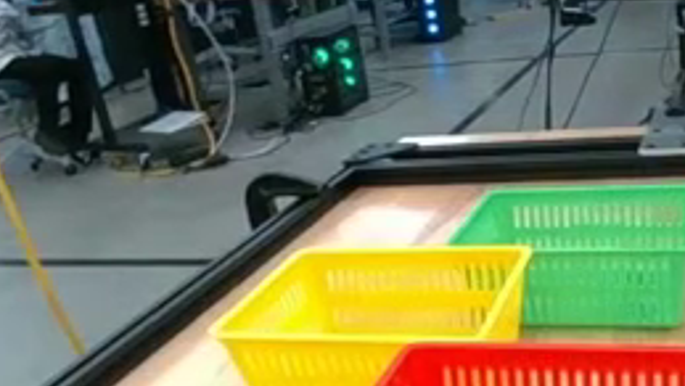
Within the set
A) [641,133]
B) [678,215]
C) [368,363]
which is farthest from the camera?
[641,133]

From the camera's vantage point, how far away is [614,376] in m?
0.354

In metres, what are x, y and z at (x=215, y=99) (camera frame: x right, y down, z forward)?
(-0.533, -0.400, 4.002)

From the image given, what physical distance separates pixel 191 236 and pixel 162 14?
1.243 meters

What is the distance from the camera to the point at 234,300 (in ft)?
2.124

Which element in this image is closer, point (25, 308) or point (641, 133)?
point (641, 133)

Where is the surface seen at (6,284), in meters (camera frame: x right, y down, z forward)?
(-1.008, 0.291, 2.824)

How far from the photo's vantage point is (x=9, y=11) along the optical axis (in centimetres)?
387.8

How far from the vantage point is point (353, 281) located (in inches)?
21.00

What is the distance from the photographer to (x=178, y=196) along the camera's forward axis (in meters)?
3.363

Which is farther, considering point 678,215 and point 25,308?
point 25,308

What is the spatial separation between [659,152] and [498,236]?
22.3 cm

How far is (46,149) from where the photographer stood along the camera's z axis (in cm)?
400.4

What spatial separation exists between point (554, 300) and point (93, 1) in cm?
336.3

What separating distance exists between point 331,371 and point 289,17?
3.544 meters

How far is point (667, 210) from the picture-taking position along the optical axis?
21.57 inches

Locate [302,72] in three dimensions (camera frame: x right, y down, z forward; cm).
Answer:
(-14.4, -49.0, 372.6)

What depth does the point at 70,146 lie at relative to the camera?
157.22 inches

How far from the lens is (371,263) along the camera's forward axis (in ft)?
1.725

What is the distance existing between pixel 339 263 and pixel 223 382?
9.9cm

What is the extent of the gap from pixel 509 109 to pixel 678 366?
275.9cm

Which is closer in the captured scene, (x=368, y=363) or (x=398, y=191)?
(x=368, y=363)

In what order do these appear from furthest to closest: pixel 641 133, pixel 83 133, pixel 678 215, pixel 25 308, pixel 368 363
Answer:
pixel 83 133 > pixel 25 308 > pixel 641 133 > pixel 678 215 > pixel 368 363
